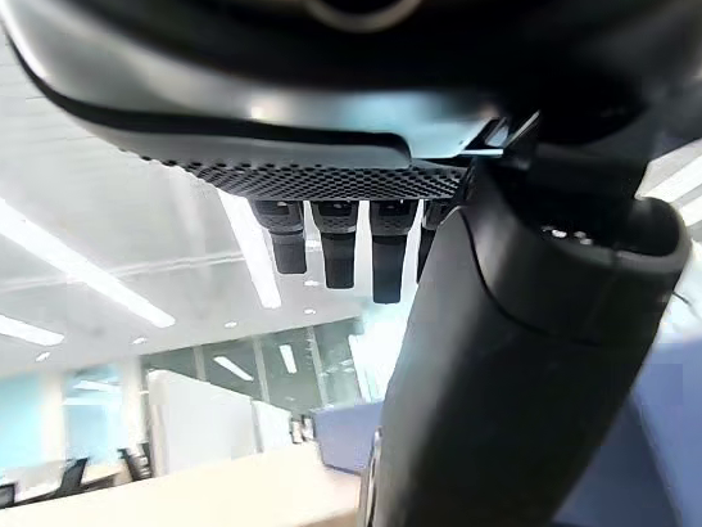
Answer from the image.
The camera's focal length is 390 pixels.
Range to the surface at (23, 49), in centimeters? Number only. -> 5.3
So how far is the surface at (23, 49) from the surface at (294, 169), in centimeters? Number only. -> 3.9
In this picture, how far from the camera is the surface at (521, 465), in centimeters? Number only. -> 6.1
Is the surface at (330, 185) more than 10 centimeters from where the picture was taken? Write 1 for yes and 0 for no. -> 0
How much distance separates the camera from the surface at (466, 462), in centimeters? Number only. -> 6.3
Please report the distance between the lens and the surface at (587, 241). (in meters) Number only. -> 0.050
